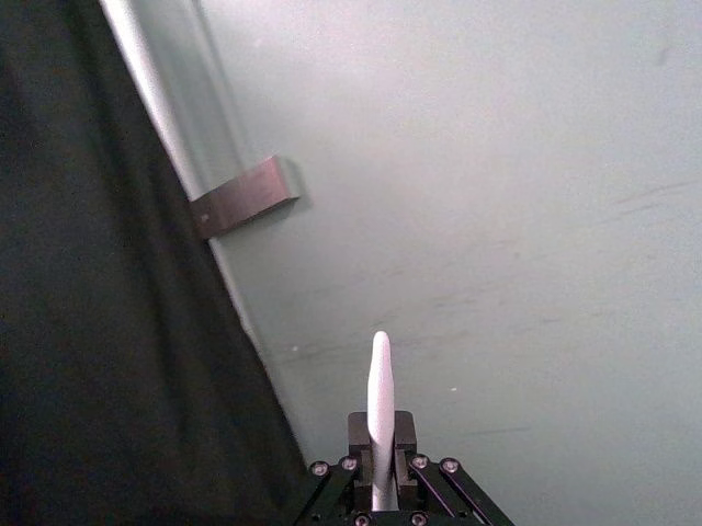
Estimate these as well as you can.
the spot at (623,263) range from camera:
624 millimetres.
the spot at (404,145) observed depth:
733 millimetres.
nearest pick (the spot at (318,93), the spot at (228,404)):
The spot at (318,93).
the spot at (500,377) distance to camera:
747 millimetres.
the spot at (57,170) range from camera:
807 millimetres.
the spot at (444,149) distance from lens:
703 millimetres.
